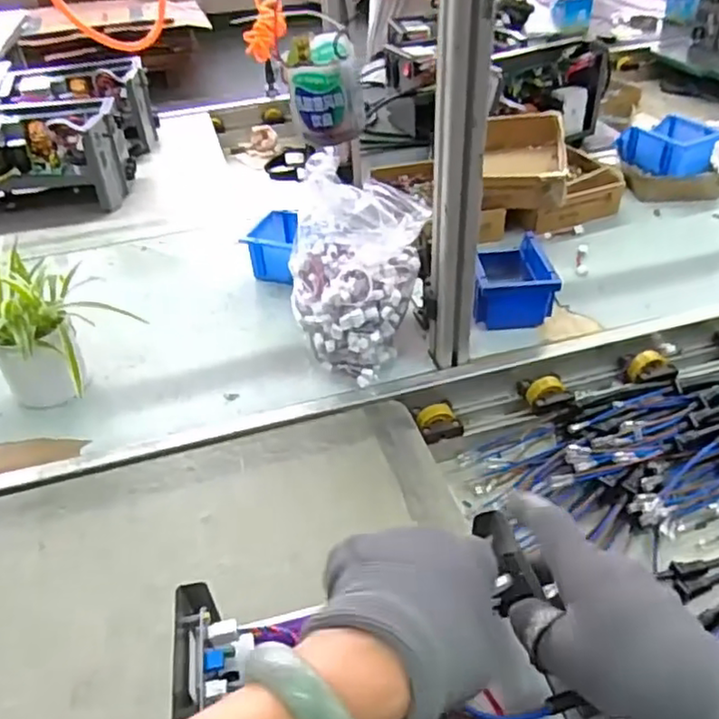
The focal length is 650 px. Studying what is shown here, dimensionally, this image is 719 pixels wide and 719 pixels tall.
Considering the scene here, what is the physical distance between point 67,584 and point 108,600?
46 mm

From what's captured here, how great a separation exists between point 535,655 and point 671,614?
6.9 centimetres

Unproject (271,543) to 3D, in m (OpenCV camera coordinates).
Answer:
(-0.087, 0.182, 0.642)

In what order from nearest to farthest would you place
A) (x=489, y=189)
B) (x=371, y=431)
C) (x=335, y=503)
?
(x=335, y=503), (x=371, y=431), (x=489, y=189)

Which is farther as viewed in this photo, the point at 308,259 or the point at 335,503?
the point at 308,259

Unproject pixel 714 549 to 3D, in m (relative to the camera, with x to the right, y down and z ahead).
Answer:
(0.376, 0.201, 0.690)

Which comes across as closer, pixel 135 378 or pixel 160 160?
pixel 135 378

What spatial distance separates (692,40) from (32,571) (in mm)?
2062

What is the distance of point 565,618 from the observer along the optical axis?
0.328m

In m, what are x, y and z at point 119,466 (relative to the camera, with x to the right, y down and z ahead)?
(-0.261, 0.117, 0.709)

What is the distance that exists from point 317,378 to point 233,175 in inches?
27.89

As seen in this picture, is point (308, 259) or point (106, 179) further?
point (106, 179)

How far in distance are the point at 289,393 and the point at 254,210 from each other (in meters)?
0.548

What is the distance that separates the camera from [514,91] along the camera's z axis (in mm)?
1252

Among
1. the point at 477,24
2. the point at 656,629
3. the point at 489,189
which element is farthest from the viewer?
the point at 489,189

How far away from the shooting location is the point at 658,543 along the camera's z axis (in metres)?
0.693

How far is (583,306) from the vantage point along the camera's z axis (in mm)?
892

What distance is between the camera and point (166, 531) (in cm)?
65.0

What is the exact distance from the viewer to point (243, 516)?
0.666m

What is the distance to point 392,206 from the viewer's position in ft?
2.450

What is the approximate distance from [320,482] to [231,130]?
121.1 cm

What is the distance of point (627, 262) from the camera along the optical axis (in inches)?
39.22

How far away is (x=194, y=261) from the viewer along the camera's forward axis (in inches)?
41.76
